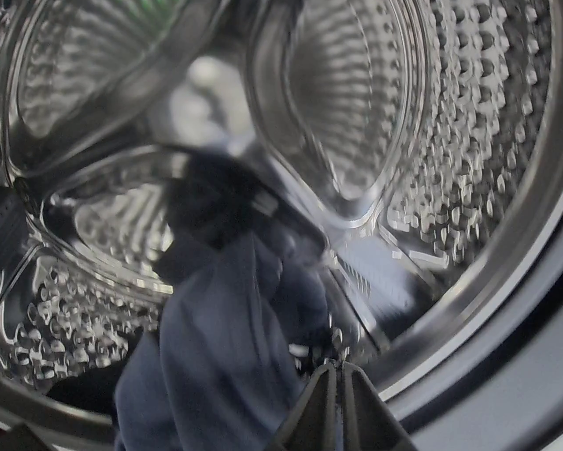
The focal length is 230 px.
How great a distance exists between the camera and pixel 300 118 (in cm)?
22.4

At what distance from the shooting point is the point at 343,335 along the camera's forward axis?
24.8 centimetres

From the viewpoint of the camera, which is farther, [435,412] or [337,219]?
[337,219]

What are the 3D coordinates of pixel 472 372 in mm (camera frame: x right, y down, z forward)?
(97, 78, 78)

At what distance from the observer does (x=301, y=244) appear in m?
0.314

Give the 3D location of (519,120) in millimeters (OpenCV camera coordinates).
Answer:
(197, -99, 120)

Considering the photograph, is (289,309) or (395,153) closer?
(289,309)

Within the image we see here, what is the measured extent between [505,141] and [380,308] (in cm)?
20.9

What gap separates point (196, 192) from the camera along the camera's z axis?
27.2 cm

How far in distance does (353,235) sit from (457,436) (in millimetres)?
270

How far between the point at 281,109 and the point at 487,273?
0.216m

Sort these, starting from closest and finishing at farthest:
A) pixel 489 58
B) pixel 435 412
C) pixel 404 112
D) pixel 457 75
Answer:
pixel 435 412, pixel 489 58, pixel 457 75, pixel 404 112

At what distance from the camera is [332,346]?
24.5cm

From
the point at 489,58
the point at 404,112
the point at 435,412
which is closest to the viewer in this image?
the point at 435,412

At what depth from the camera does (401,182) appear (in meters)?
0.286

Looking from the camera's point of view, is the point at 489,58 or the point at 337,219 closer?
the point at 489,58

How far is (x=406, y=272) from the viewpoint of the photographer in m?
0.218

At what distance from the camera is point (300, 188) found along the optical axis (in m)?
0.269

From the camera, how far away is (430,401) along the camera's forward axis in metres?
0.085

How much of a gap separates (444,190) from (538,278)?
0.594ft

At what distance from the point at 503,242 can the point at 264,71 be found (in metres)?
0.225

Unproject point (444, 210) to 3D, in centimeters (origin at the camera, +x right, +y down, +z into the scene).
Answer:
(18.0, -2.0, 21.4)

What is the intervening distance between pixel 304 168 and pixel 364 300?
16.9 cm
